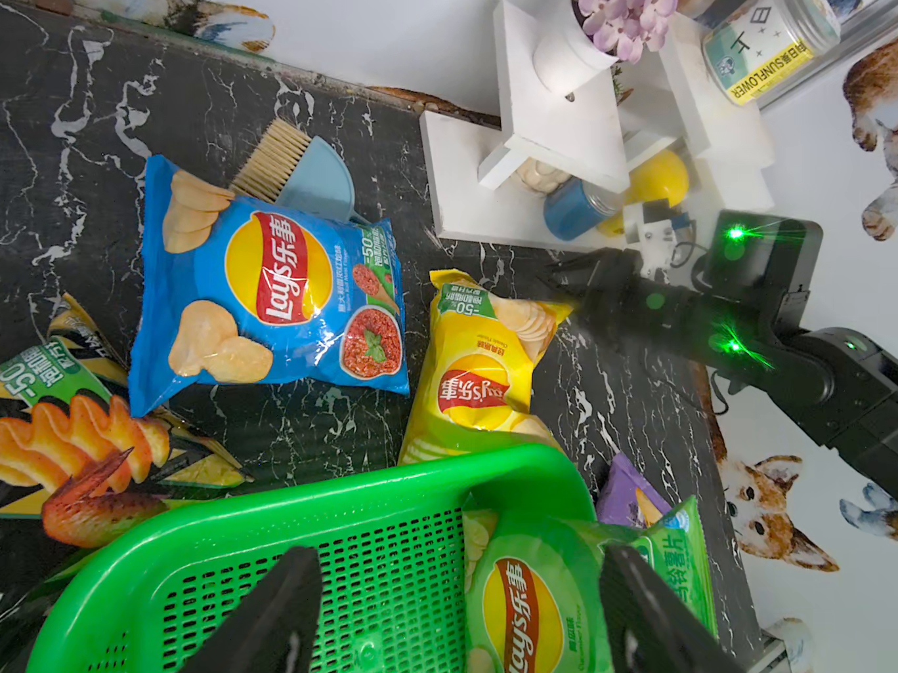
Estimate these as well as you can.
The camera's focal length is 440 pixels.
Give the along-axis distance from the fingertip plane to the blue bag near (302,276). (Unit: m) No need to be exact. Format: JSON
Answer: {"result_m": 0.25}
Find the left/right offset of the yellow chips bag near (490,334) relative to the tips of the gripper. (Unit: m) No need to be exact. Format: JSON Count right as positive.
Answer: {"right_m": 0.02}
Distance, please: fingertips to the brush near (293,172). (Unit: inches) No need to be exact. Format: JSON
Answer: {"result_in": 16}
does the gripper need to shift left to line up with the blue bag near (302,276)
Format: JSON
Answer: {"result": true}
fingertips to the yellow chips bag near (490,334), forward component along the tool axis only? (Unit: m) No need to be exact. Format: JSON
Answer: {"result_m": 0.30}
